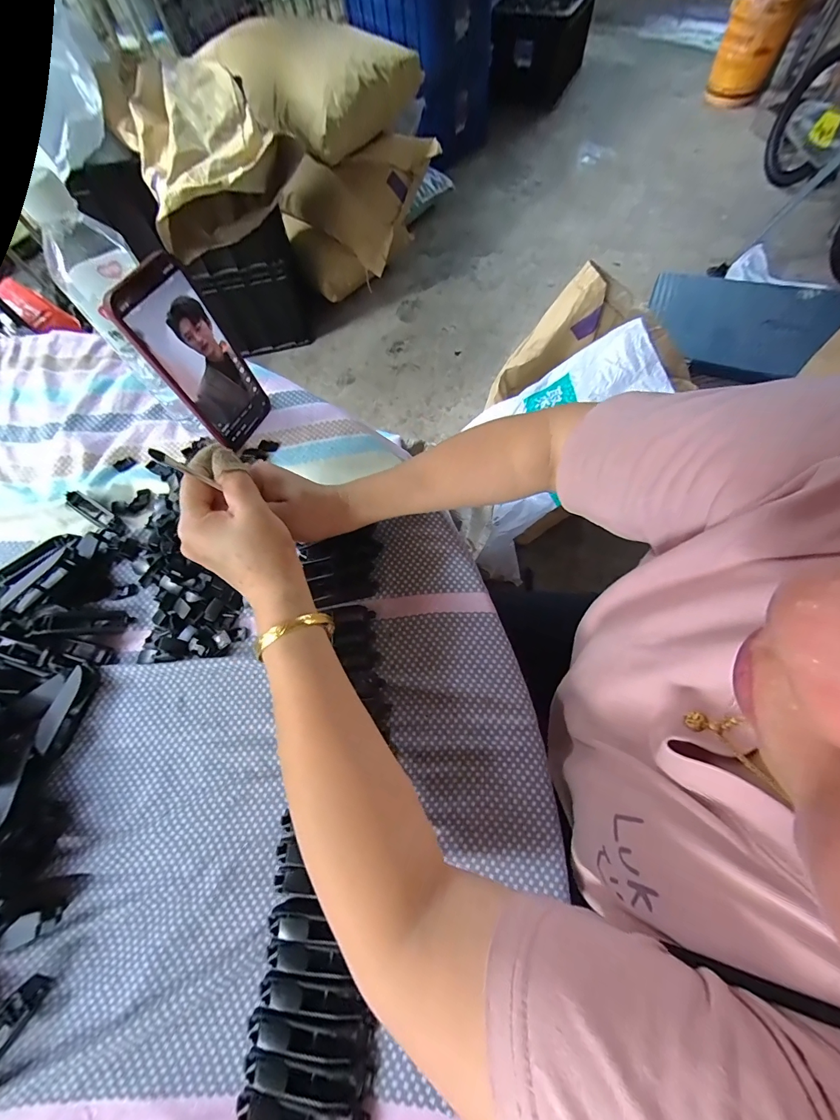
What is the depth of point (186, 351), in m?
0.367
